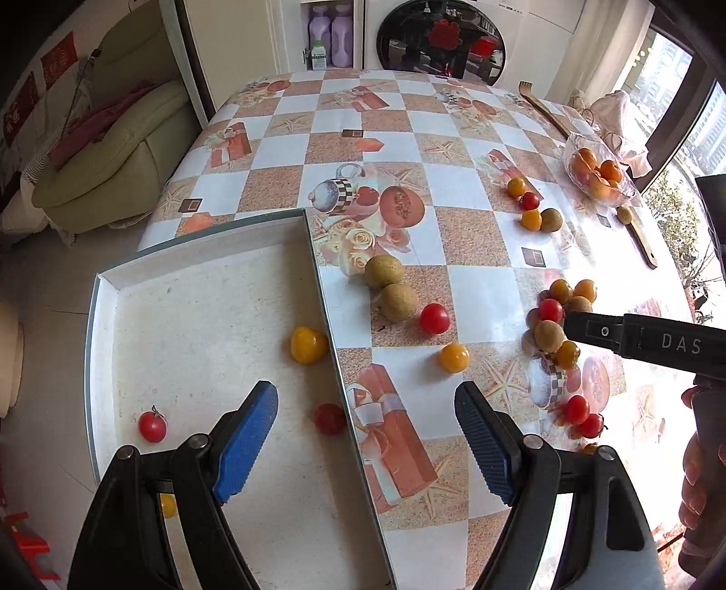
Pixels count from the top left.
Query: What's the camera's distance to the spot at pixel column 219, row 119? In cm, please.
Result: Approximately 30.8 cm
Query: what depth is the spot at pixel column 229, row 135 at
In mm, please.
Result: Approximately 290 mm
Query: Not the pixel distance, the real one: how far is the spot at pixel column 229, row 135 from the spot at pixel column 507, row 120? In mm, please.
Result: Approximately 417 mm
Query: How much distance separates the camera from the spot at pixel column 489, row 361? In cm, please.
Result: Approximately 19.1 cm
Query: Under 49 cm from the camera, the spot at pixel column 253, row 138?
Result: Yes
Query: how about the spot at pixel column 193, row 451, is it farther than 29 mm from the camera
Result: Yes
